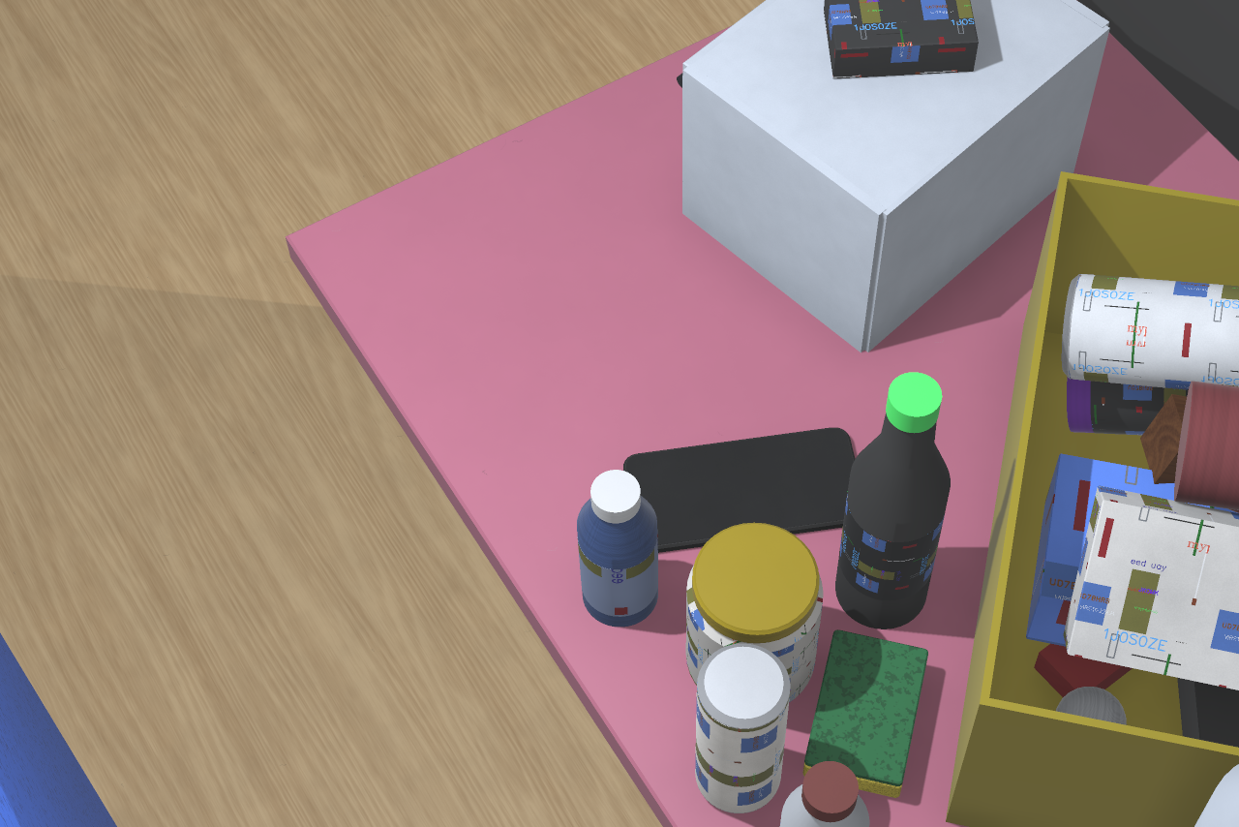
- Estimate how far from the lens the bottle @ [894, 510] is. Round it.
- 4 ft
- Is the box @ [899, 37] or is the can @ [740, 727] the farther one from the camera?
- the box
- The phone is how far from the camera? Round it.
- 5 ft
